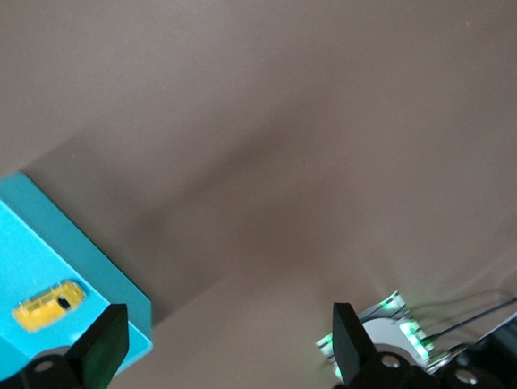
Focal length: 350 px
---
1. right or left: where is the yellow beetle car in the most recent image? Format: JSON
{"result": "left"}
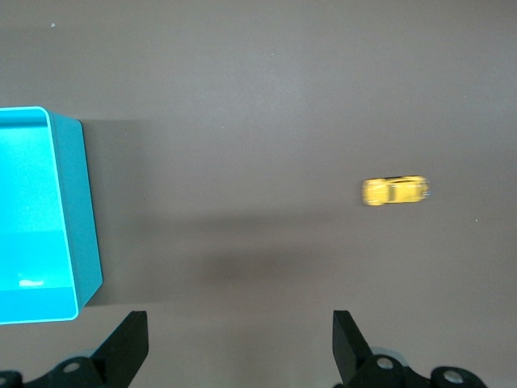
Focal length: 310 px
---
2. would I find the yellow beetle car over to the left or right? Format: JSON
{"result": "right"}
